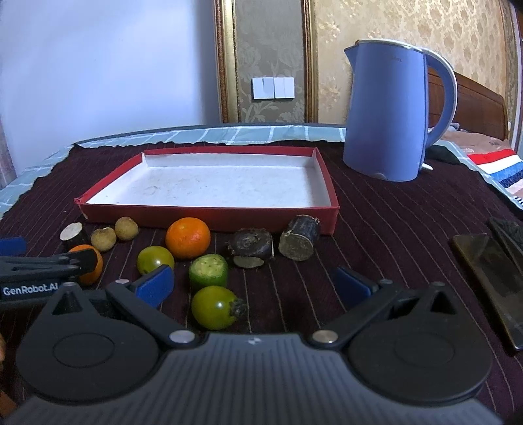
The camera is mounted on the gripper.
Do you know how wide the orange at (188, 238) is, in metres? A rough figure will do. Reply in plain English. The orange at (188, 238) is approximately 0.04 m in width.
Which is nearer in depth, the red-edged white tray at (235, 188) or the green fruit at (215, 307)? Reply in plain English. When the red-edged white tray at (235, 188) and the green fruit at (215, 307) are compared by distance to the camera, the closer is the green fruit.
